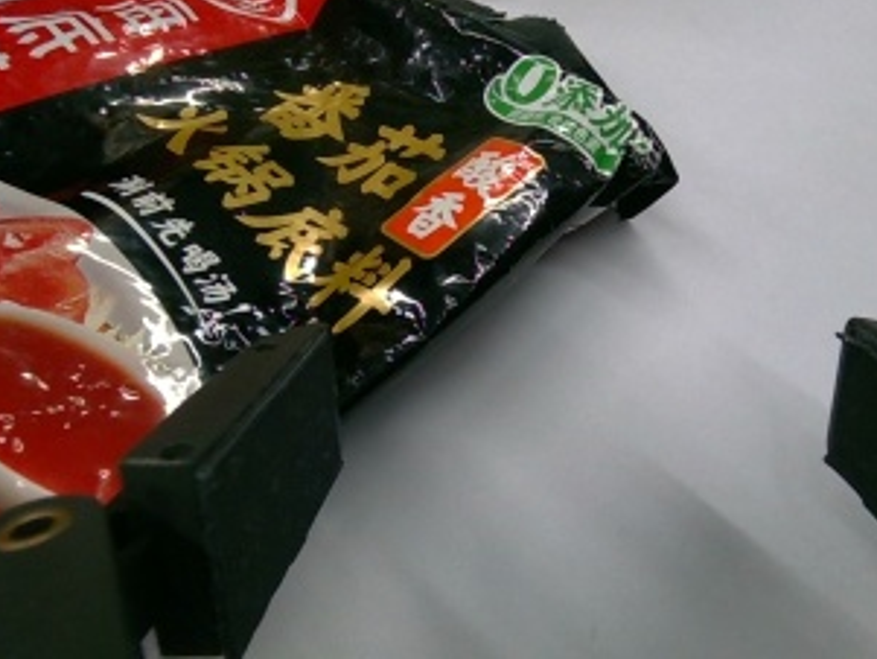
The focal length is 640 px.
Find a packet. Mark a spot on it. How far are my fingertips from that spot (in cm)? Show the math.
Where the fingertips would meet: pixel (579, 346), depth ≈ 11.2 cm
Packet: pixel (301, 144), depth ≈ 14.0 cm
Ahead = object depth − fingertip depth = 14.0 − 11.2 = 2.8 cm
Right of the fingertips ≈ -5.9 cm
Down from the fingertips ≈ -4.3 cm
Straight-line distance = √(ahead² + right² + down²) = √(2.8² + (-5.9)² + (-4.3)²) = 7.8 cm
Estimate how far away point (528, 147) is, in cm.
13.1
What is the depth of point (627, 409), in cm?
13.2
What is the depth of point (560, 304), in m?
0.15
